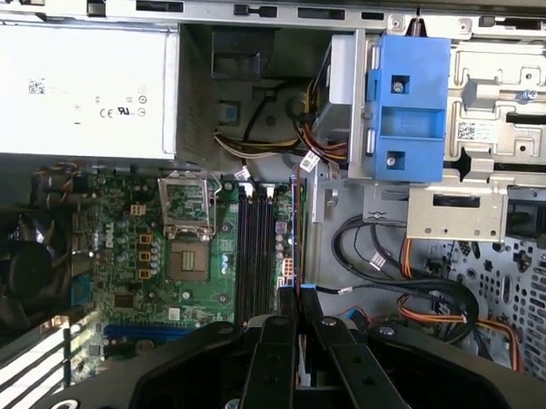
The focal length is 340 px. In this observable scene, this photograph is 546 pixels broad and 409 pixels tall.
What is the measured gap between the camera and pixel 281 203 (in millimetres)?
349

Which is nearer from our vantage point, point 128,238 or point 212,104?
point 212,104

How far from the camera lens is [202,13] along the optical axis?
19.1 cm

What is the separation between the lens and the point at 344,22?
19.3 cm

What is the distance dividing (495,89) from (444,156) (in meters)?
0.05

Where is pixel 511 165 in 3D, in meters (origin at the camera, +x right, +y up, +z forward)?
(0.145, 0.026, 0.203)

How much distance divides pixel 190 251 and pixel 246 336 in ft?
0.83

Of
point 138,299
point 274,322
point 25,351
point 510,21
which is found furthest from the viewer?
point 138,299

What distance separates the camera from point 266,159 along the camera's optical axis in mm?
356

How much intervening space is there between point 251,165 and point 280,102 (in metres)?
0.07

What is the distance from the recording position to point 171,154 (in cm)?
20.5

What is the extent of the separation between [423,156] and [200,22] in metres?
0.15

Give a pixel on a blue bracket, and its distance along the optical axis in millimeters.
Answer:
[409, 102], 192 millimeters

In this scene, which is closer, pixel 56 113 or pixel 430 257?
pixel 56 113

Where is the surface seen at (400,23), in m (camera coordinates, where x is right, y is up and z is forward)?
(0.073, 0.107, 0.192)

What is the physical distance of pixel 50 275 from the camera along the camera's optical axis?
27.9 cm

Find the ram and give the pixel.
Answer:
(298,231)

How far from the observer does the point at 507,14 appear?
0.19 metres

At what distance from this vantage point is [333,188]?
0.32 meters
